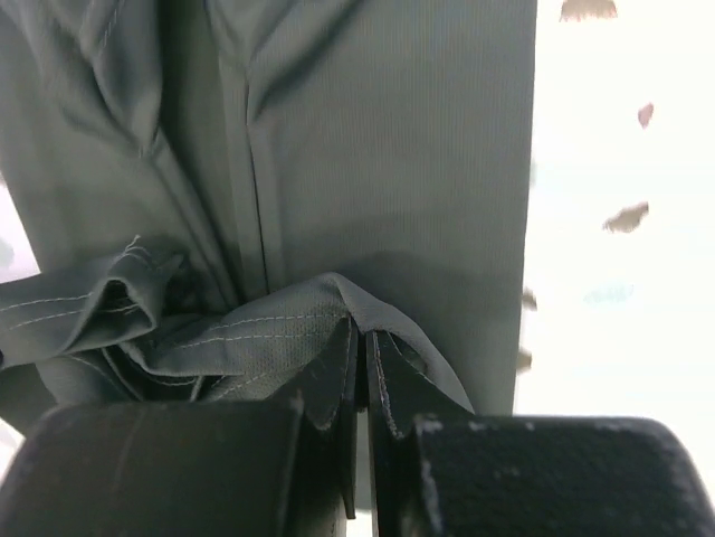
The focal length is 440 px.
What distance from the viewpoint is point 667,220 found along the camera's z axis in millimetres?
156

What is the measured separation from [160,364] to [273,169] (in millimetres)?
81

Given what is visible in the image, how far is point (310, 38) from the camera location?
144 mm

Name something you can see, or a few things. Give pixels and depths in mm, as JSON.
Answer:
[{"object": "dark olive-green t-shirt", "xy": [391, 147], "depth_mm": 162}, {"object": "white speckled table", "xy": [620, 134], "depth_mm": 148}]

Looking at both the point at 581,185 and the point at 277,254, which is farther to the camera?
the point at 277,254

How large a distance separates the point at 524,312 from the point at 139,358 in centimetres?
14.5

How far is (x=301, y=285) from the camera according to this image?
154 millimetres

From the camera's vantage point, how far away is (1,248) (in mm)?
215

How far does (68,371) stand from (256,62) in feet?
0.400

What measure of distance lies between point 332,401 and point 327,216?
106 millimetres

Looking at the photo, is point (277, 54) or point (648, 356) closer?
point (277, 54)

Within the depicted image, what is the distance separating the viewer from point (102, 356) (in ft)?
0.494

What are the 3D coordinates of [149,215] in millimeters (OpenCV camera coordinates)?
(-90, -25, 181)

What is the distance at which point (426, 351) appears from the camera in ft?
0.506

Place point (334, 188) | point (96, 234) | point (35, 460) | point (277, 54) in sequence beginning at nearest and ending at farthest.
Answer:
point (35, 460)
point (277, 54)
point (334, 188)
point (96, 234)

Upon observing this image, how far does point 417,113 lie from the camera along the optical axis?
0.156 m

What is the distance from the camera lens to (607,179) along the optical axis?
0.155 meters

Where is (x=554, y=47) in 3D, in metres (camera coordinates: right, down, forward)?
(0.061, -0.074, 0.142)
